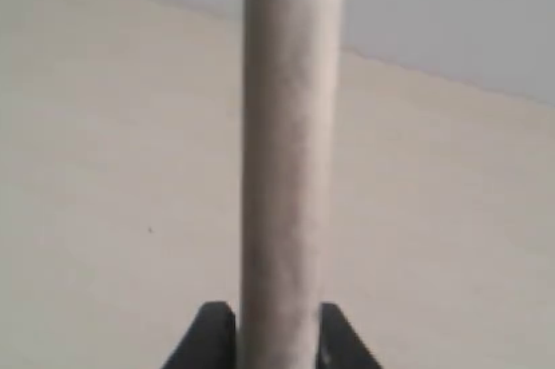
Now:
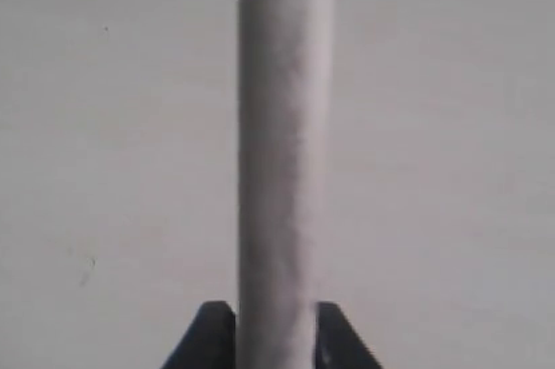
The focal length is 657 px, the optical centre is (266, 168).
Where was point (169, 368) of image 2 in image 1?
on the gripper
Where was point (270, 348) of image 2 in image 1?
moved
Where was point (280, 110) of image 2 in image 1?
moved
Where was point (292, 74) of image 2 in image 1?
moved
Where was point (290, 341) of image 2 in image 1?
moved
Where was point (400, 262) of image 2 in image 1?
[37, 226]
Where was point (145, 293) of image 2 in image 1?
out of view
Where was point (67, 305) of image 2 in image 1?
out of view
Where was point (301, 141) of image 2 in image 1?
moved
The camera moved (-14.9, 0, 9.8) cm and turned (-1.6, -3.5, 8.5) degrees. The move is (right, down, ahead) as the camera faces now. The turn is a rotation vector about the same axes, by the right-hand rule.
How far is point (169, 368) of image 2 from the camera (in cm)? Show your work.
In image 1: it moves with the camera, so can't triangulate
Depth by eye ≈ 9.2 cm
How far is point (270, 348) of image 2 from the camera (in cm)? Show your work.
In image 1: it moved, so can't triangulate
Depth by eye ≈ 8.5 cm
